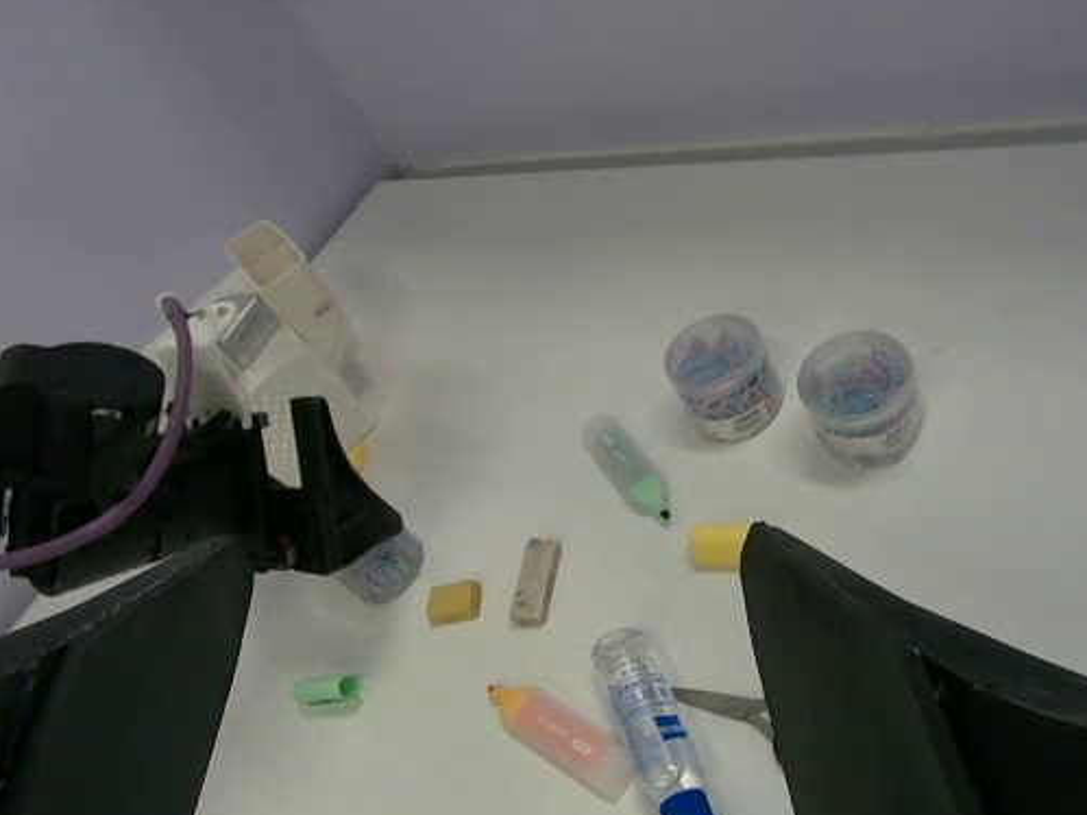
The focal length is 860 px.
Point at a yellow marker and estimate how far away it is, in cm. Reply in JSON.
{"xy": [717, 543], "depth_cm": 46.7}
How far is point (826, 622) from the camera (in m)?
0.11
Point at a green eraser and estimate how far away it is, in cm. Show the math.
Location: (314, 691)
Edge pixels: (294, 694), (359, 688)
Span in the image = sqrt((359 - 294)**2 + (694 - 688)**2) = 65 px
Physical span ~ 4.2 cm
Distance = focal length * physical span / span in the image = 860 * 4.2 / 65 = 55.6 cm
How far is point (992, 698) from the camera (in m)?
0.07
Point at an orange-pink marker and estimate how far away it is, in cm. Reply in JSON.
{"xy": [536, 718], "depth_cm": 46.1}
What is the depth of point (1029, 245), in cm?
51.1
